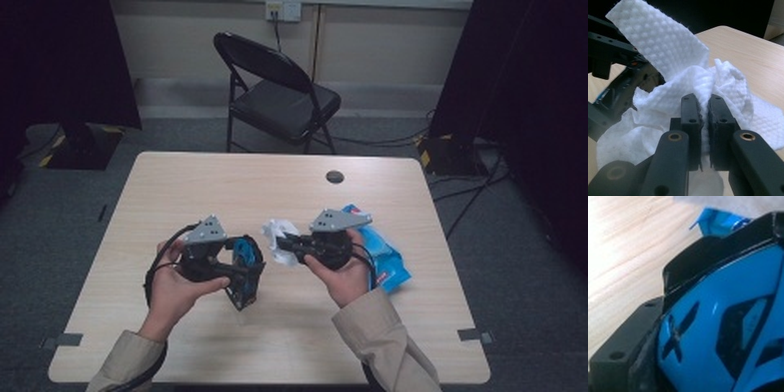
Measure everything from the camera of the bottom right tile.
Point <769, 277> is at a depth of 6.5cm.
The depth of point <613, 274> is 30.5cm.
The estimated depth of point <628, 253> from the camera is 32.2cm.
